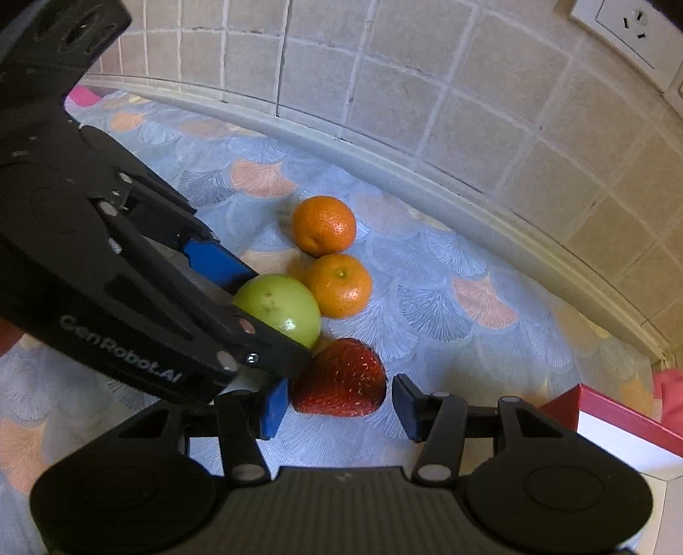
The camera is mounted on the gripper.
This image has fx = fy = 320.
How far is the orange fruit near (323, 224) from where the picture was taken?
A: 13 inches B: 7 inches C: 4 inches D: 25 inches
B
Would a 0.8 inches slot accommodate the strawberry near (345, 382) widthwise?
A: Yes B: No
B
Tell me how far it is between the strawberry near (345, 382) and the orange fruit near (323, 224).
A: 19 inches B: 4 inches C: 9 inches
B
